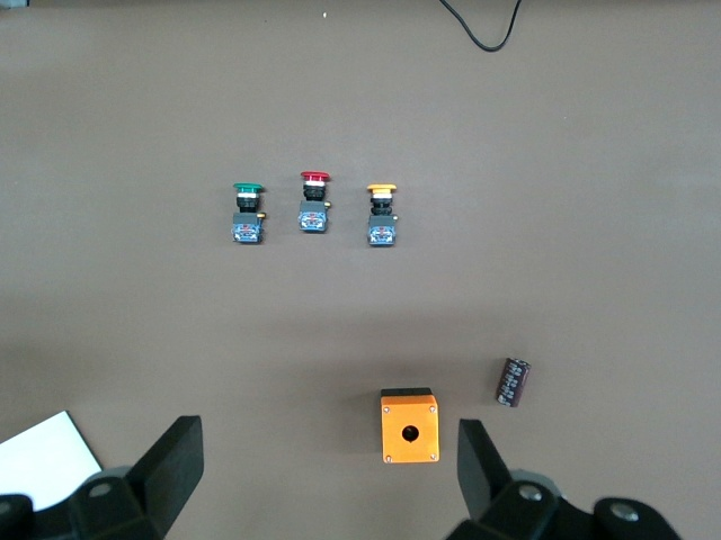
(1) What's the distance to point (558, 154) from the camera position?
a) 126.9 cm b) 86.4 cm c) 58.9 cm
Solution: c
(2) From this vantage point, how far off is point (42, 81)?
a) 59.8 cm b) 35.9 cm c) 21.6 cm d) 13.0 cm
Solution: a
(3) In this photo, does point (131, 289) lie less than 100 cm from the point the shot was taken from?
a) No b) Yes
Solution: b
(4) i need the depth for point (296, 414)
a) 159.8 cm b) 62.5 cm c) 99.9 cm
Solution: b
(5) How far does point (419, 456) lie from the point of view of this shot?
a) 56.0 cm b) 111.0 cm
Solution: a
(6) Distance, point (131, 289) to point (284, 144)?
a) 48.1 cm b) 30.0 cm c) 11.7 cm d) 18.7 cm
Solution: b
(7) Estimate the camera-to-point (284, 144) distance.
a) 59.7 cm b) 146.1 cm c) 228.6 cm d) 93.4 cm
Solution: a
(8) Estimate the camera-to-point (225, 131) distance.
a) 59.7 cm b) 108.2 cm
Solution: a
